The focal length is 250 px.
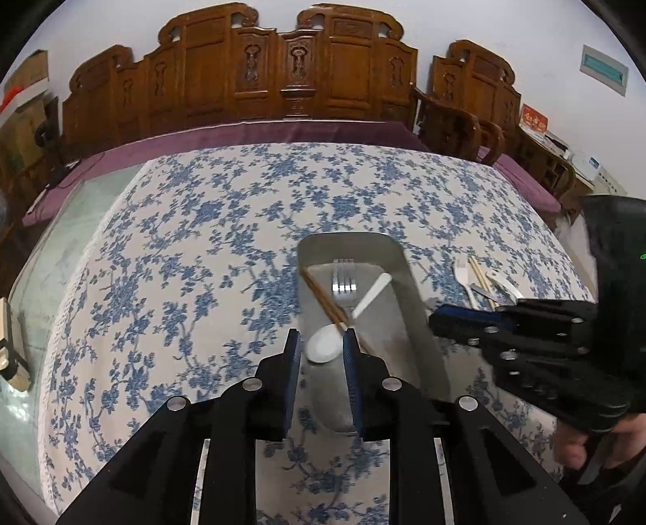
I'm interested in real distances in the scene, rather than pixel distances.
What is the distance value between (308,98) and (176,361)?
119.6cm

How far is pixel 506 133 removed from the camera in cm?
113.2

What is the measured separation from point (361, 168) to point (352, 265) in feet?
0.94

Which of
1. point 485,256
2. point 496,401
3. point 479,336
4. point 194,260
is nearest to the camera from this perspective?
point 479,336

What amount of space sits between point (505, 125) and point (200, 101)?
1.75 m

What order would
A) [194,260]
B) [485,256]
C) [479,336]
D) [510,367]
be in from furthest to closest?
1. [485,256]
2. [194,260]
3. [479,336]
4. [510,367]

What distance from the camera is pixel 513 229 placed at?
1.435 feet

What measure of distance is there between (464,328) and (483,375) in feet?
0.55

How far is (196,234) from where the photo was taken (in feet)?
1.14

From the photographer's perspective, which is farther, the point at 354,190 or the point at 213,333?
the point at 354,190

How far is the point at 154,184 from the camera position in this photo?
44.0 cm

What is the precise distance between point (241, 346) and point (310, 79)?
3.934 feet

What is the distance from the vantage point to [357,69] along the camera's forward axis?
0.95 m

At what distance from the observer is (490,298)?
12.00 inches

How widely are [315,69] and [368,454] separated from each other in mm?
1331

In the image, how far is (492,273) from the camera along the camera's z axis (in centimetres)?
33.6

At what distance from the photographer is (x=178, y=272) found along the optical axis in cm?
29.8

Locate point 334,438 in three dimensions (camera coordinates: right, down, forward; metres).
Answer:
(0.011, 0.161, 0.190)

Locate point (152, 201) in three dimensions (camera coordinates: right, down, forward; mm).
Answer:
(-332, -123, 400)

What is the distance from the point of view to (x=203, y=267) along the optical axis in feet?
1.01

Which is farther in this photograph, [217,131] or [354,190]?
[217,131]

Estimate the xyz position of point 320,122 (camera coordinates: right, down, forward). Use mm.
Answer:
(-9, -631, 1010)
